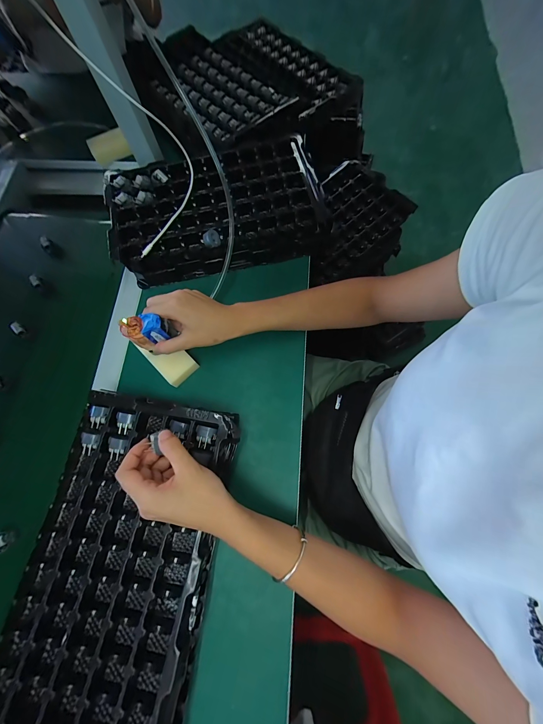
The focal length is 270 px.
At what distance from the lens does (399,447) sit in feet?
0.946

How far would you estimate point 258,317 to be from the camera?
1.290 ft

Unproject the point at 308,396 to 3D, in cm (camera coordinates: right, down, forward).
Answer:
(7.9, 7.3, 58.1)

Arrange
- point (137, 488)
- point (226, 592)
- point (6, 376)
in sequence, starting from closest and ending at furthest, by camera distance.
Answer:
point (137, 488) → point (226, 592) → point (6, 376)

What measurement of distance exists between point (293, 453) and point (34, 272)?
0.551 metres

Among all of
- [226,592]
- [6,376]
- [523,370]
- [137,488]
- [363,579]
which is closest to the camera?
[523,370]

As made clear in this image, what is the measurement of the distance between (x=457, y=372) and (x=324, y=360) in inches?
15.70

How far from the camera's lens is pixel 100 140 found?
22.10 inches

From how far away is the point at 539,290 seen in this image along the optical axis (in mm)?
180

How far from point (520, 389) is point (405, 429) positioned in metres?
0.115

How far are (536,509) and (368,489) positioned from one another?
26.3 centimetres

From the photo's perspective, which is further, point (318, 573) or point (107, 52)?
point (107, 52)

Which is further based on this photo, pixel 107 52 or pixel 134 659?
pixel 107 52

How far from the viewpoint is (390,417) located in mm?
319

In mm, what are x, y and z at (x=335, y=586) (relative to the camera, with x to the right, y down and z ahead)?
(68, 239, 291)

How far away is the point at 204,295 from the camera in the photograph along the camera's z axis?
15.64 inches

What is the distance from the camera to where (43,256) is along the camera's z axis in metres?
0.507

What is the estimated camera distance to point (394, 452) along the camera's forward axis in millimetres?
297

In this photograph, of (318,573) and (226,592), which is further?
(226,592)

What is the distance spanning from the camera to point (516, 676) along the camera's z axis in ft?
0.564

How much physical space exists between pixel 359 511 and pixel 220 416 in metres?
0.271

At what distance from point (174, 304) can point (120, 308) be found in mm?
185

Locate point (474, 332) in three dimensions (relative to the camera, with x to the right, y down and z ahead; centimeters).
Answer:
(16.7, -2.4, 22.5)
